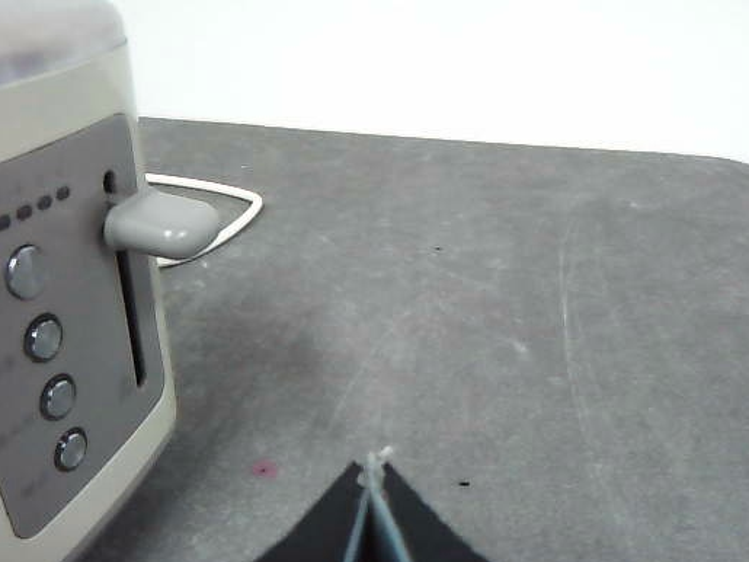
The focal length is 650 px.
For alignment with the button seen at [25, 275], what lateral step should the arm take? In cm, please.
9.2 centimetres left, approximately.
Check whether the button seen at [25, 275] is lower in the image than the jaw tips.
No.
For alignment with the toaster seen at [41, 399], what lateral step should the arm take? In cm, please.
9.6 centimetres left, approximately.
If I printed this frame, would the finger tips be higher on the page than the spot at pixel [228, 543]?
Yes.
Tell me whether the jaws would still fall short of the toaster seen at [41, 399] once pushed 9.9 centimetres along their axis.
No
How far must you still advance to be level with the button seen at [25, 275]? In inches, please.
Around 2.0 inches forward.
